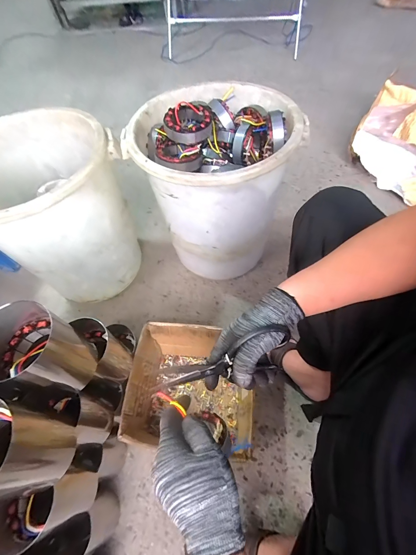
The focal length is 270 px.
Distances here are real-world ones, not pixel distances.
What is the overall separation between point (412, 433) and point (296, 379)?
0.484 meters

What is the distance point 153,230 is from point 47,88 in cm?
140.7

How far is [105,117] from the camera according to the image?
1765 mm

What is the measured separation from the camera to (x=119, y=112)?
5.824ft

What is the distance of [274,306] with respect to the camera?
1.180 ft

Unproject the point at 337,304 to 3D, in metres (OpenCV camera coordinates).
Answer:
(0.182, 0.038, 0.379)

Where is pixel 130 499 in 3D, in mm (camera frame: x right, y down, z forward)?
(-190, 540, 656)

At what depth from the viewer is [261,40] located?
1959 mm

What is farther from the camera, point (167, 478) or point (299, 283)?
point (299, 283)

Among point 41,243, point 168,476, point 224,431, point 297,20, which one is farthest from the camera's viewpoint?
point 297,20

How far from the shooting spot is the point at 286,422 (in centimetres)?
72.2

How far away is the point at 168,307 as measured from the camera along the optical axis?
929mm

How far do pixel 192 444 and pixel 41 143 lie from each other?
0.880 meters

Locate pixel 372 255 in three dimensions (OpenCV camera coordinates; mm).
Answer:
(222, -30, 362)

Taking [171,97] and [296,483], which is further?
[171,97]

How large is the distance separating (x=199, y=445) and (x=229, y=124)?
0.702 metres

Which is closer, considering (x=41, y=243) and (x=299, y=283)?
(x=299, y=283)

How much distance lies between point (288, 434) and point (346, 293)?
51.3 centimetres

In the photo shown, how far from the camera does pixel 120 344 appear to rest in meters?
0.639

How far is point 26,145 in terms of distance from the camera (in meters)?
0.772

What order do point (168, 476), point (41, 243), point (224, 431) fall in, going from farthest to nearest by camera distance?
point (41, 243), point (224, 431), point (168, 476)

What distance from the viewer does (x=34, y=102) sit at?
1.727 m

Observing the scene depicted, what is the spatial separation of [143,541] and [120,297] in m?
0.652
